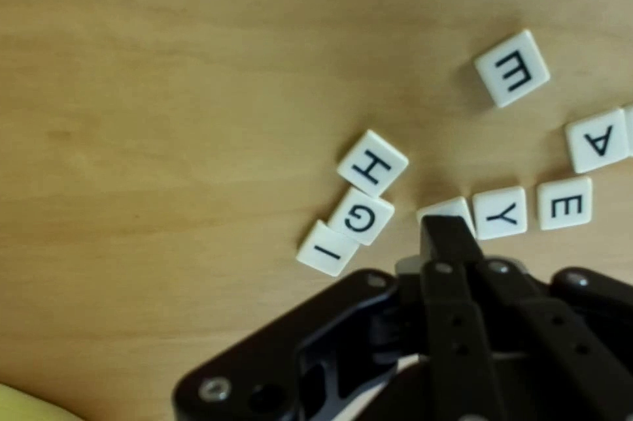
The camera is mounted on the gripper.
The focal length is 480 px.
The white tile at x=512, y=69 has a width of 1.9 centimeters.
